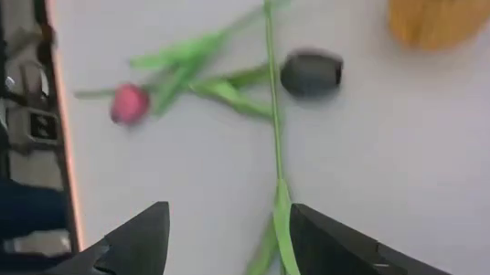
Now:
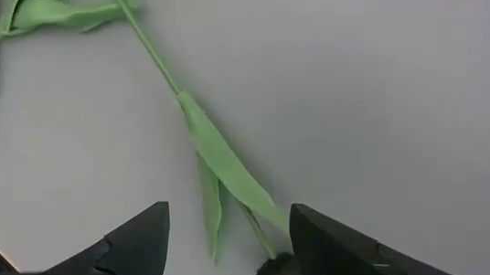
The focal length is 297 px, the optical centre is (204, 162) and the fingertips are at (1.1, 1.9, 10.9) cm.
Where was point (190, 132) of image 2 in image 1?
[274, 204]
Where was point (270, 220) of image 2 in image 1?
out of view
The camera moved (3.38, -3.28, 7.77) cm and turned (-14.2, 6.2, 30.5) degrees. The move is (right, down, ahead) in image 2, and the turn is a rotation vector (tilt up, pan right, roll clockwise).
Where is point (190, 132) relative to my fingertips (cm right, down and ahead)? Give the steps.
Same point in image 1: (274, 204)
Lens distortion: small
Corrected for the turn = (274, 204) rotated by (14.2, -6.2, -30.5) degrees = (235, 101)
Parallax in x = 235 − 190 = 45 px
Pixels from centre = 235 − 204 = 31 px
Depth = (focal length × move right − pixels from centre × move ahead) ÷ parallax = (297 × 3.38 − 31 × 7.77) ÷ 45 = (1003.86 − 240.87) ÷ 45 = 762.99 ÷ 45 = 17.0 cm
Right of the camera = (x − centre x) × depth ÷ focal length = (190 − 204) × 17.0 ÷ 297 = -0.8 cm
Down from the camera = (y − centre y) × depth ÷ focal length = (132 − 162) × 17.0 ÷ 297 = -1.7 cm
Offset = (right, down, depth) − fingertips = (-0.8, -1.7, 17.0) − (1.1, 1.9, 10.9) = (-1.9, -3.6, 6.1) cm
Is that point where the fingertips would close? no
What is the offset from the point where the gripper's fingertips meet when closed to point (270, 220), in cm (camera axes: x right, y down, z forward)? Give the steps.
Same point in image 1: out of view, so can't triangulate
Depth by eye ≈ 16.7 cm
Right of the camera = (x − centre x) × depth ÷ focal length = (270 − 204) × 16.7 ÷ 297 = 3.7 cm
Down from the camera = (y − centre y) × depth ÷ focal length = (220 − 162) × 16.7 ÷ 297 = 3.3 cm
Offset = (right, down, depth) − fingertips = (3.7, 3.3, 16.7) − (1.1, 1.9, 10.9) = (2.6, 1.4, 5.8) cm
Is that point where the fingertips would close? no
